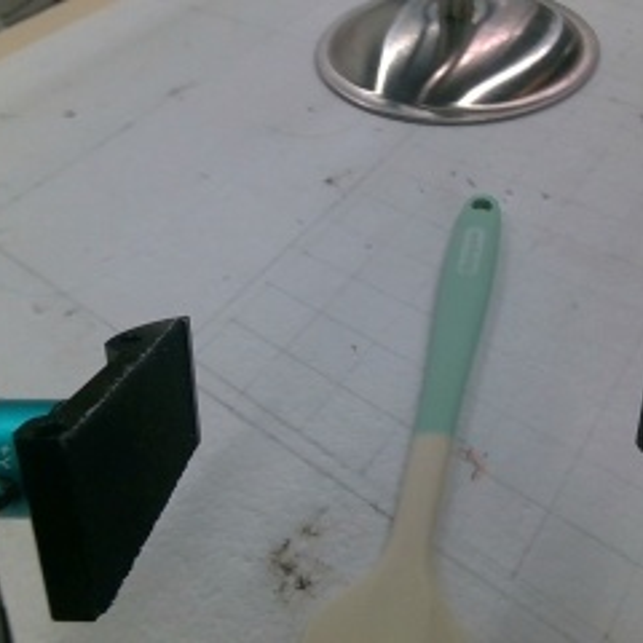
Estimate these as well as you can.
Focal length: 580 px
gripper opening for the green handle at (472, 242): 0.6 in
